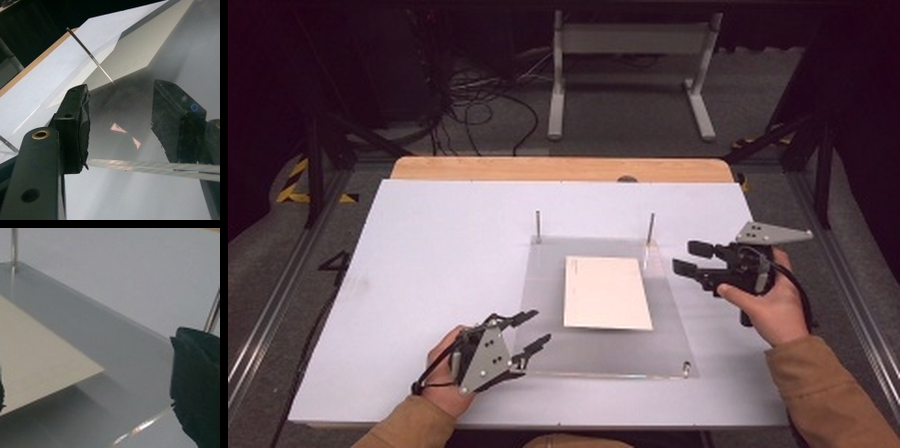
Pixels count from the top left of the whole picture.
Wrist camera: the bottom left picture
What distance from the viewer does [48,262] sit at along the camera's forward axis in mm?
364

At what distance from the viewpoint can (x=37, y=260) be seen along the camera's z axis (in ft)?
1.21

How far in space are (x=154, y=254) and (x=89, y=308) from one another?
9.8cm

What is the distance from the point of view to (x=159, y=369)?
0.25 m

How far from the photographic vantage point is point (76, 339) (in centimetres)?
27.4

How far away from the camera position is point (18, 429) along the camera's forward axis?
21.6cm

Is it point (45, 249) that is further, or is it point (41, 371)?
point (45, 249)

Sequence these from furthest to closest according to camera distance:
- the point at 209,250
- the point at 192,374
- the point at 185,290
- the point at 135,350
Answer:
the point at 209,250 > the point at 185,290 > the point at 135,350 > the point at 192,374

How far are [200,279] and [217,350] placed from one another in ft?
0.77

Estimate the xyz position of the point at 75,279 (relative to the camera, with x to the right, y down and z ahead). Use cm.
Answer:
(-3.5, -5.7, 33.4)

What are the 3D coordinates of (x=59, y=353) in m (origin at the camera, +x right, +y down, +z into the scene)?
(-0.034, 0.011, 0.228)

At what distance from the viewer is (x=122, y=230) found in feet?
1.30

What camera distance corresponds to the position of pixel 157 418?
0.22 meters

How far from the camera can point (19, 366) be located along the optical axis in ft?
0.69

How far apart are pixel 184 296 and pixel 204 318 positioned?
0.03m

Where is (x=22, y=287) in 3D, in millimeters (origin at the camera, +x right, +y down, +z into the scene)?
(-87, -51, 334)

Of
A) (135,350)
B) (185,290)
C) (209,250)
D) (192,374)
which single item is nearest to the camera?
(192,374)

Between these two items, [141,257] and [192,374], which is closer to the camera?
[192,374]

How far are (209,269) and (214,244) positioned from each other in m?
0.04

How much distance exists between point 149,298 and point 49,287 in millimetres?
97

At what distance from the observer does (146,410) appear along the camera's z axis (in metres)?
0.22
